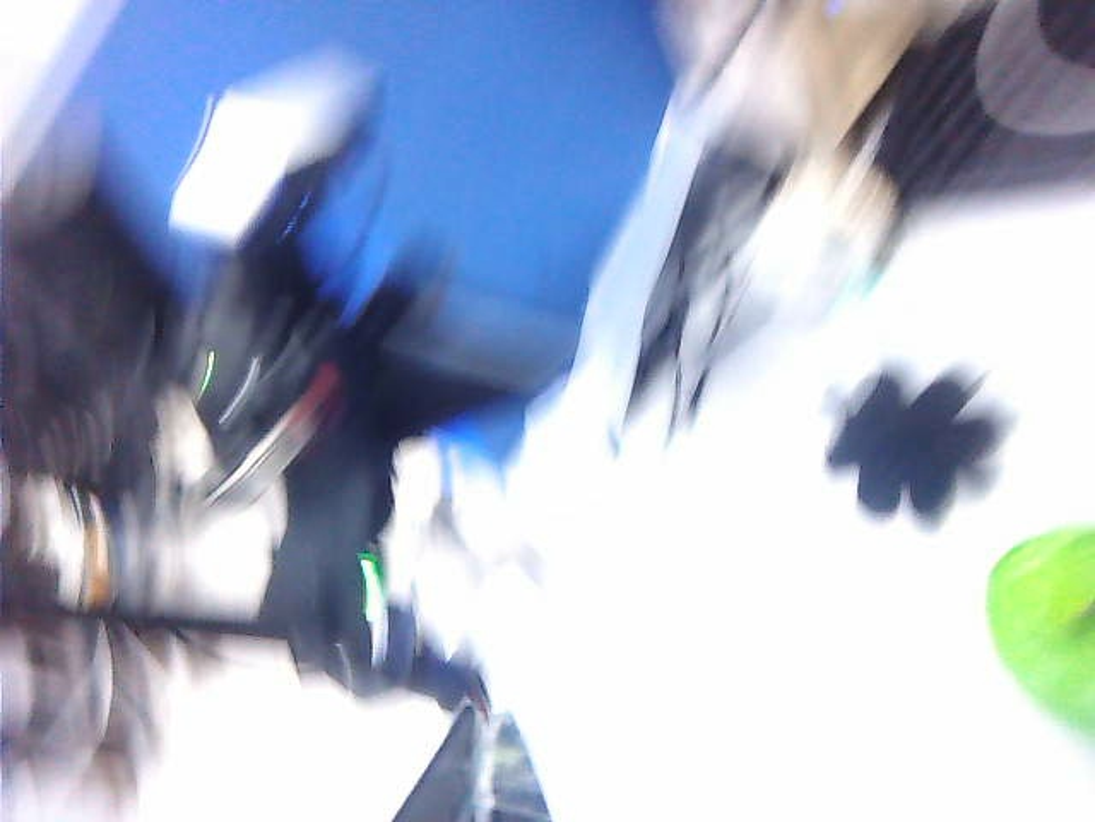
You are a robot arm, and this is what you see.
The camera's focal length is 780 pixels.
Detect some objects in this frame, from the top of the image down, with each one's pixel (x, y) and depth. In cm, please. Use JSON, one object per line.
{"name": "black flower-shaped object", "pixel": [923, 446], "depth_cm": 39.4}
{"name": "bright green object", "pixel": [1041, 600], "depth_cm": 26.3}

